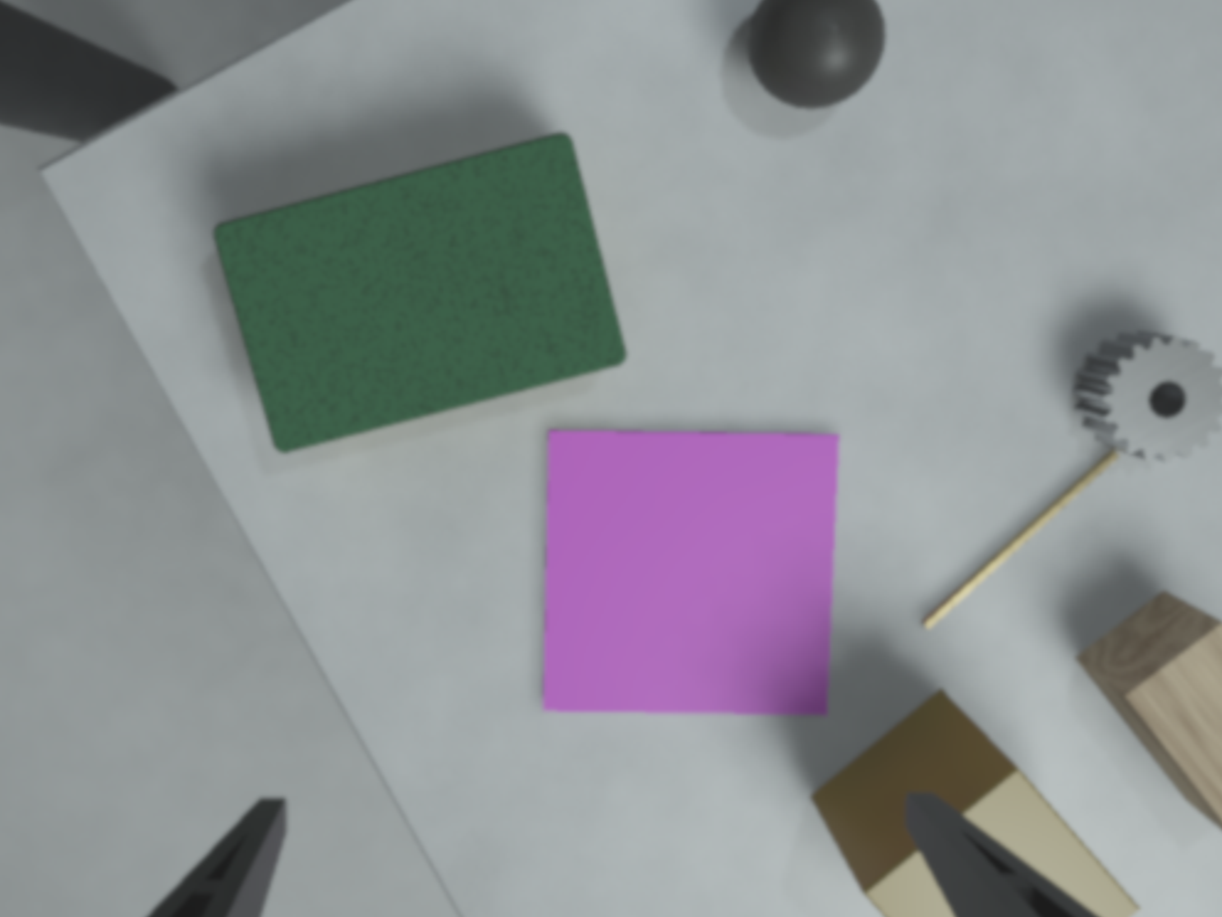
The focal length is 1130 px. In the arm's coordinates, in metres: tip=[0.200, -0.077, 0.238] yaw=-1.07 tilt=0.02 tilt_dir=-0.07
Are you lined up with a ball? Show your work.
Ball: at (816, 38)
Spot straight below the gripper: (539, 469)
Error right in the picture ~ 0.078 m
Error up in the picture ~ 0.130 m
Picture right, in the arm's axes = (cos(yaw), sin(yaw)) = (cos(-1.07), sin(-1.07)) = (0.480, -0.877)
Picture up, in the arm's axes = (-sin(yaw), cos(yaw)) = (0.877, 0.480)
Move = error right * picture right + error up * picture up = 0.078 * (0.480, -0.877) + 0.130 * (0.877, 0.480) = (0.151, -0.006) m
Target = tip + move = (0.200, -0.077) + (0.151, -0.006) = (0.351, -0.083) m
Length of the move = sqrt(0.151**2 + (-0.006)**2) = 0.151 m
Lined up (within 0.02 m)? 0.151 >= 0.02, so no
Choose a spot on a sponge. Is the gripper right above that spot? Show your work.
Sponge: at (422, 292)
Spot straight below the gripper: (539, 469)
Error right in the picture ~ -0.034 m
Error up in the picture ~ 0.060 m
Picture right, in the arm's axes = (cos(yaw), sin(yaw)) = (cos(-1.07), sin(-1.07)) = (0.480, -0.877)
Picture up, in the arm's axes = (-sin(yaw), cos(yaw)) = (0.877, 0.480)
Move = error right * picture right + error up * picture up = -0.034 * (0.480, -0.877) + 0.060 * (0.877, 0.480) = (0.036, 0.059) m
Target = tip + move = (0.200, -0.077) + (0.036, 0.059) = (0.236, -0.018) m
Length of the move = sqrt(0.036**2 + 0.059**2) = 0.069 m
Lined up (within 0.02 m)? 0.069 >= 0.02, so no
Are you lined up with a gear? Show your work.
Gear: at (1171, 400)
Spot straight below the gripper: (539, 469)
Error right in the picture ~ 0.197 m
Error up in the picture ~ 0.022 m
Picture right, in the arm's axes = (cos(yaw), sin(yaw)) = (cos(-1.07), sin(-1.07)) = (0.480, -0.877)
Picture up, in the arm's axes = (-sin(yaw), cos(yaw)) = (0.877, 0.480)
Move = error right * picture right + error up * picture up = 0.197 * (0.480, -0.877) + 0.022 * (0.877, 0.480) = (0.114, -0.162) m
Target = tip + move = (0.200, -0.077) + (0.114, -0.162) = (0.314, -0.239) m
Length of the move = sqrt(0.114**2 + (-0.162)**2) = 0.198 m
Lined up (within 0.02 m)? 0.198 >= 0.02, so no
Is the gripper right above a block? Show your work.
Block: at (969, 785)
Spot straight below the gripper: (539, 469)
Error right in the picture ~ 0.121 m
Error up in the picture ~ -0.083 m
Picture right, in the arm's axes = (cos(yaw), sin(yaw)) = (cos(-1.07), sin(-1.07)) = (0.480, -0.877)
Picture up, in the arm's axes = (-sin(yaw), cos(yaw)) = (0.877, 0.480)
Move = error right * picture right + error up * picture up = 0.121 * (0.480, -0.877) + (-0.083) * (0.877, 0.480) = (-0.015, -0.146) m
Target = tip + move = (0.200, -0.077) + (-0.015, -0.146) = (0.185, -0.223) m
Length of the move = sqrt((-0.015)**2 + (-0.146)**2) = 0.147 m
Lined up (within 0.02 m)? 0.147 >= 0.02, so no
